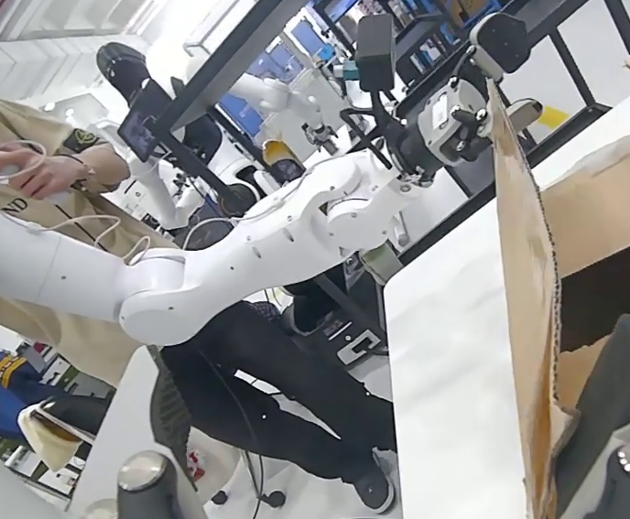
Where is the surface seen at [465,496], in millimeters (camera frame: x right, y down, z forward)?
(144, 238, 398)

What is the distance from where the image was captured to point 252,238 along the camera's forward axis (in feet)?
1.778

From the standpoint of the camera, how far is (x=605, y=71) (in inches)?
73.96

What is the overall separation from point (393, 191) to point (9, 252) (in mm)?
420

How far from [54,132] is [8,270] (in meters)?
0.520

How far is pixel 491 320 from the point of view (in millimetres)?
539

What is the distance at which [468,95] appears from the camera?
422 millimetres

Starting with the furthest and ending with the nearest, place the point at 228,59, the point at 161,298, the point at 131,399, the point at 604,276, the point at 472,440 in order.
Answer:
1. the point at 228,59
2. the point at 161,298
3. the point at 472,440
4. the point at 604,276
5. the point at 131,399

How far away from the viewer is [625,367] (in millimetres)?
77

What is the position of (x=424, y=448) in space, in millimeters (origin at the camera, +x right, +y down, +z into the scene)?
(122, 223, 482)

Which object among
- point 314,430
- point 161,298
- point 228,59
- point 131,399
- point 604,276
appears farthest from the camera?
point 314,430

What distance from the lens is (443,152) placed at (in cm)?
41.8

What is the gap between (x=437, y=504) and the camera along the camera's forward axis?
0.418m

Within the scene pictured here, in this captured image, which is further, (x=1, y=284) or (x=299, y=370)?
(x=299, y=370)

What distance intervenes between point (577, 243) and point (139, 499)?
0.286 metres

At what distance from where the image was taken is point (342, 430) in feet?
3.748

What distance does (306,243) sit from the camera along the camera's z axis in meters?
0.526

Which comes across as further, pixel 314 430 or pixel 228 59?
pixel 314 430

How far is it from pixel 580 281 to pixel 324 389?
3.015 ft

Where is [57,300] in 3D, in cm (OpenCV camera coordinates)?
(-30.2, 5.4, 57.7)

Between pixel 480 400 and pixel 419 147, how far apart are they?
284 millimetres

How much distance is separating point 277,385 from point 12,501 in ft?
2.209

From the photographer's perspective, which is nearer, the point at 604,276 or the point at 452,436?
the point at 604,276
